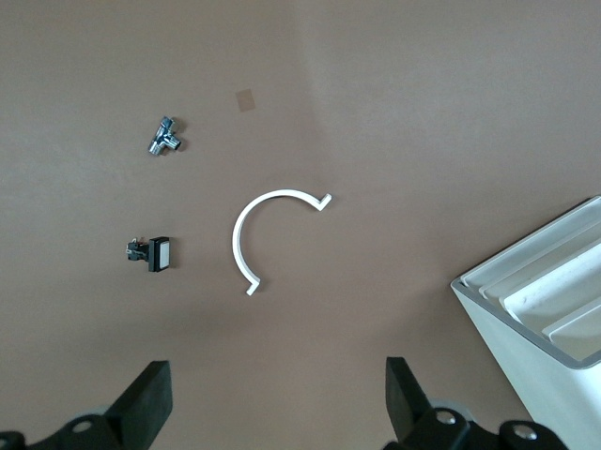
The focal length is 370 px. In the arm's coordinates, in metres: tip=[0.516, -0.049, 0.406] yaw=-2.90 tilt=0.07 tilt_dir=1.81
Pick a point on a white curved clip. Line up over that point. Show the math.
White curved clip: pixel (285, 192)
Spot straight below the gripper: (296, 227)
Error right in the image ≈ -0.016 m
Error up in the image ≈ 0.055 m
Image right, in the arm's axes = (cos(yaw), sin(yaw)) = (cos(-2.90), sin(-2.90)) = (-0.971, -0.239)
Image up, in the arm's axes = (-sin(yaw), cos(yaw)) = (0.239, -0.971)
Move = error right × image right + error up × image up = -0.016 × (-0.971, -0.239) + 0.055 × (0.239, -0.971) = (0.029, -0.050) m
Target = tip + move = (0.516, -0.049) + (0.029, -0.050) = (0.545, -0.099) m
Distance to move = √(0.029² + (-0.050)²) = 0.058 m
Lined up before moving (within 0.02 m)? 0.058 ≥ 0.02, so no
